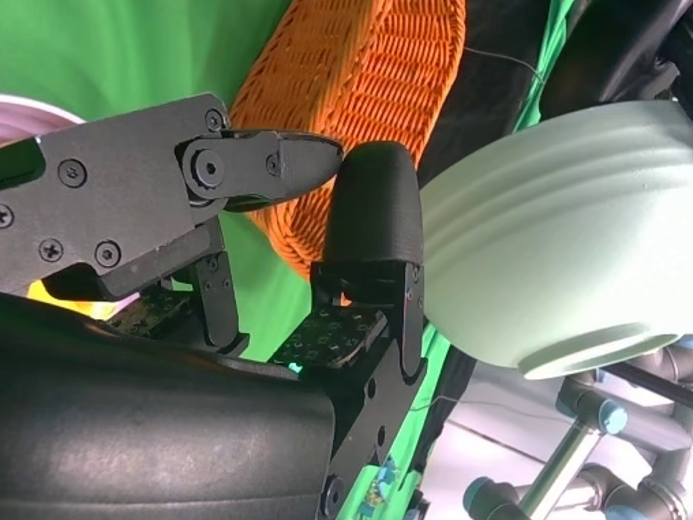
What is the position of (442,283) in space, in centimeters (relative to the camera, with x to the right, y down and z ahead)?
(5.5, 1.3, 30.3)

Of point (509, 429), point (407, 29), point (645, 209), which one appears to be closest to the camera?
point (645, 209)

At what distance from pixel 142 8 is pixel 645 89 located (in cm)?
26.7

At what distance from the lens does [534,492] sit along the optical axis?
1224mm

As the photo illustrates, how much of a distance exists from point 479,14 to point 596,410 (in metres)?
0.919

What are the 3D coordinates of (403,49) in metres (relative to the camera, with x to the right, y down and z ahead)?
(0.053, -0.196, 0.499)

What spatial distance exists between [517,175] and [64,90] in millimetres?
220

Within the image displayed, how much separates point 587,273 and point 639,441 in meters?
1.425

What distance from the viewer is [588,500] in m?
1.395

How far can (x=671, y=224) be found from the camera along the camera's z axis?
0.853 feet

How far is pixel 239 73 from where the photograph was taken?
0.353 m

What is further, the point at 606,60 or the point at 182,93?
the point at 182,93

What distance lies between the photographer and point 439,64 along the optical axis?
0.499 m

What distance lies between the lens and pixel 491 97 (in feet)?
3.179

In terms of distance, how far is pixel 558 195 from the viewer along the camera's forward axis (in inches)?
10.06

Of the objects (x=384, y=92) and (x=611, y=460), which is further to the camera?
(x=611, y=460)

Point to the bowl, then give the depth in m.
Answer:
(581, 264), 0.263 m

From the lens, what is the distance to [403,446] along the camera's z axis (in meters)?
0.947
